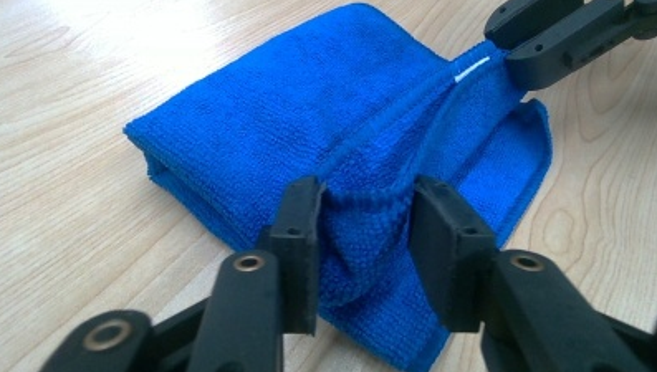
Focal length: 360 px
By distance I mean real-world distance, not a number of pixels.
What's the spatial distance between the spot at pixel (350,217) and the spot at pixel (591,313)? 0.055 m
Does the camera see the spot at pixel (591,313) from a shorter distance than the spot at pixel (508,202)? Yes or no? Yes
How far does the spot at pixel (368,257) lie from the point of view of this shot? 0.091 m
